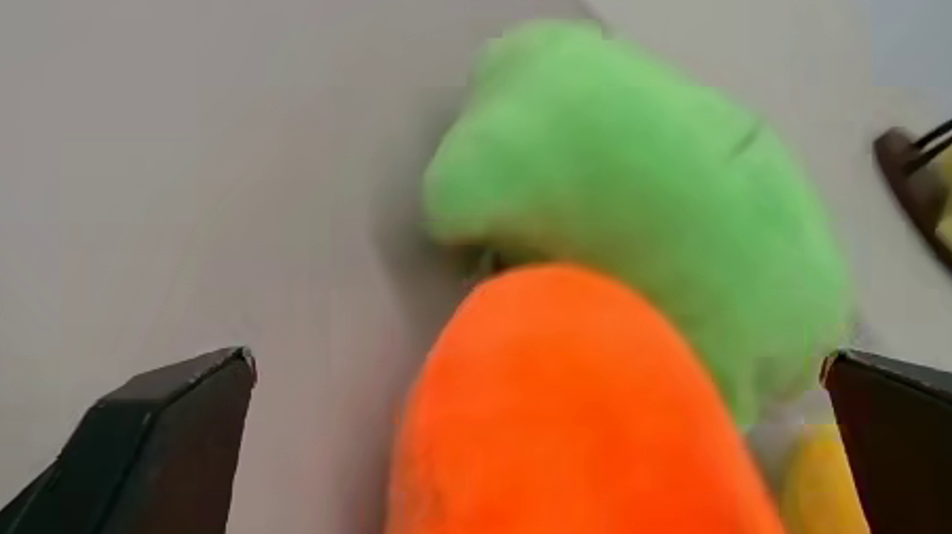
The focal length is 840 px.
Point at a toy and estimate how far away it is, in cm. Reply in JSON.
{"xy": [585, 155], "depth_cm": 16.6}
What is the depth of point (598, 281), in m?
0.151
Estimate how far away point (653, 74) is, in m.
0.176
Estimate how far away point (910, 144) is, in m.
0.473
